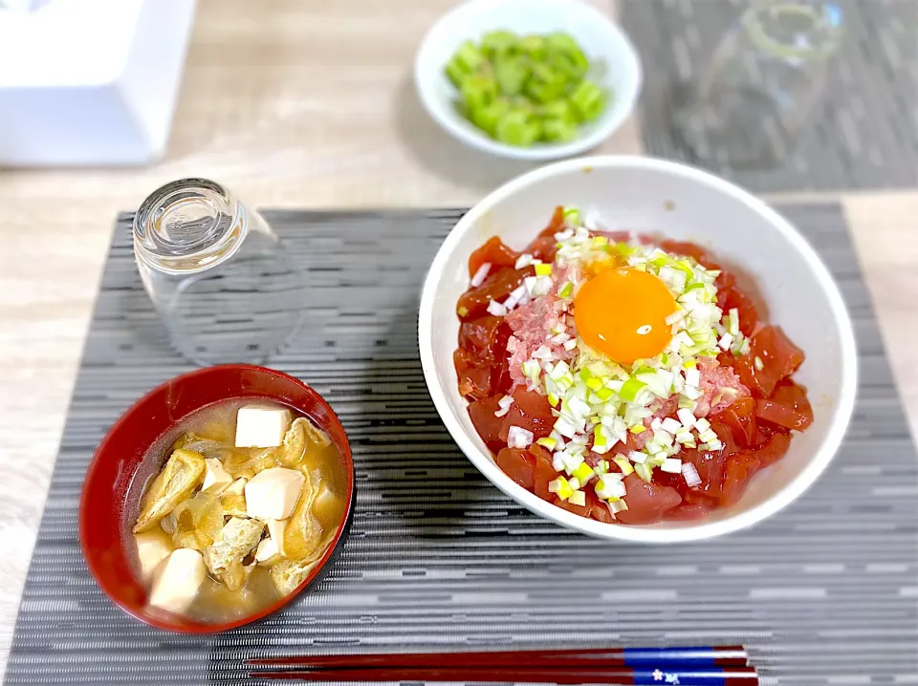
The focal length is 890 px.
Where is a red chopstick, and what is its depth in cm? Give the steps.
Pixel: (528, 657)
Opposite edges: (249, 661), (746, 657)
Size in the image = sqrt((746 - 249)^2 + (661 - 657)^2) = 497 px
Actual size: about 20.8 cm
Distance = focal length * actual size / size in the image = 890 * 20.8 / 497 = 37.2 cm
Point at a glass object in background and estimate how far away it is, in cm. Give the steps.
Pixel: (216, 274)
Opposite edges: (157, 190), (270, 353)
Size in the image = sqrt((270 - 157)^2 + (353 - 190)^2) = 198 px
Actual size: about 9.7 cm
Distance = focal length * actual size / size in the image = 890 * 9.7 / 198 = 43.6 cm
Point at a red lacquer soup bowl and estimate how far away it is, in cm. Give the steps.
Pixel: (142, 462)
Opposite edges: (89, 569), (286, 375)
Size in the image = sqrt((286 - 89)^2 + (569 - 375)^2) = 276 px
Actual size: about 11.5 cm
Distance = focal length * actual size / size in the image = 890 * 11.5 / 276 = 37.1 cm
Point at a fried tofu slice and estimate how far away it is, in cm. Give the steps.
Pixel: (170, 487)
Opposite edges: (135, 532), (198, 453)
Size in the image = sqrt((198 - 135)^2 + (532 - 453)^2) = 101 px
Actual size: about 4.2 cm
Distance = focal length * actual size / size in the image = 890 * 4.2 / 101 = 37.0 cm
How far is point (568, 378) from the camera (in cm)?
35.9
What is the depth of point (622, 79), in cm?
49.2
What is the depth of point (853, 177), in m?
0.509
